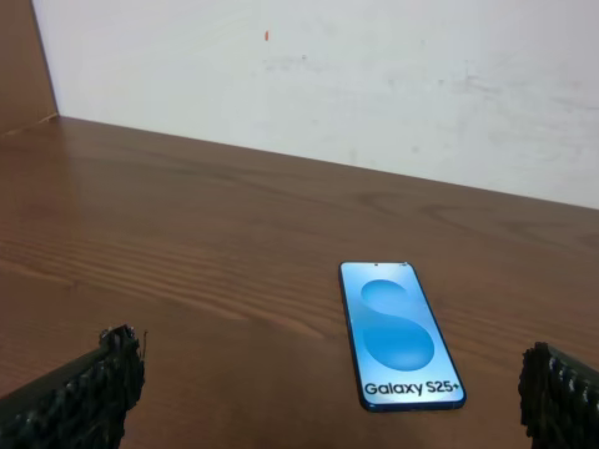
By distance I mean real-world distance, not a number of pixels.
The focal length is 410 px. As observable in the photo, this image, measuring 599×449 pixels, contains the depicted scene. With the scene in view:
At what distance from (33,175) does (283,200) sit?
30.7 centimetres

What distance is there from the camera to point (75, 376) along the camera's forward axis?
8.0cm

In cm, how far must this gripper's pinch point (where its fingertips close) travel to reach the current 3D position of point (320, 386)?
20.6

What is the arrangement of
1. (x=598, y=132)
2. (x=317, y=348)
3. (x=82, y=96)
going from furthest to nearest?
(x=82, y=96) > (x=598, y=132) > (x=317, y=348)

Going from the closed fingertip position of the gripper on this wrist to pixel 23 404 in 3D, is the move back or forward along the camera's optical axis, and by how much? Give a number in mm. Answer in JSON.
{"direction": "back", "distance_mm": 26}

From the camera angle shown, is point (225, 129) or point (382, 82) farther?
point (225, 129)

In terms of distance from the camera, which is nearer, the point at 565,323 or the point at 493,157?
the point at 565,323

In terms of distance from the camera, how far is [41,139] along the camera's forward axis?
2.023ft

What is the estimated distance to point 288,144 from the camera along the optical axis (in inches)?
24.69

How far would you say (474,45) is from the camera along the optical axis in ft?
1.641

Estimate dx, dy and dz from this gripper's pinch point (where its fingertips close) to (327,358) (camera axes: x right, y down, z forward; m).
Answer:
(0.015, 0.067, 0.210)

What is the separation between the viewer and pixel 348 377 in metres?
0.291

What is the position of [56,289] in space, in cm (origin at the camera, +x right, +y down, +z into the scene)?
(-20.1, 5.4, 35.1)

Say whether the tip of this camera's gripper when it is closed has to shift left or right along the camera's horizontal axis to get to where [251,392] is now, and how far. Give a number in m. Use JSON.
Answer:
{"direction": "left", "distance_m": 0.039}

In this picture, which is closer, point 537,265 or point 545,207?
point 537,265

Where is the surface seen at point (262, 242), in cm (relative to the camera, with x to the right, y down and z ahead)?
(-3.7, 1.9, 42.8)

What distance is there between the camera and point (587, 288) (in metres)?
0.395

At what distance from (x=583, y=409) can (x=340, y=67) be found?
545mm

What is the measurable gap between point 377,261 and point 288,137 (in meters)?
0.286

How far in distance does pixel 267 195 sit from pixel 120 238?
17.8 cm

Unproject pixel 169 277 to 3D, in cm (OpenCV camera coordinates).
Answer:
(-11.6, 4.8, 37.3)

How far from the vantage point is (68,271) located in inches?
14.62

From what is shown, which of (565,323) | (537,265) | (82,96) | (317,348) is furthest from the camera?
(82,96)

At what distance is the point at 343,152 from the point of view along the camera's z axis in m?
0.612

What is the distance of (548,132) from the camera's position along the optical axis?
1.730ft

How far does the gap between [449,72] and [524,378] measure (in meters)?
0.513

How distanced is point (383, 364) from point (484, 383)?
78 millimetres
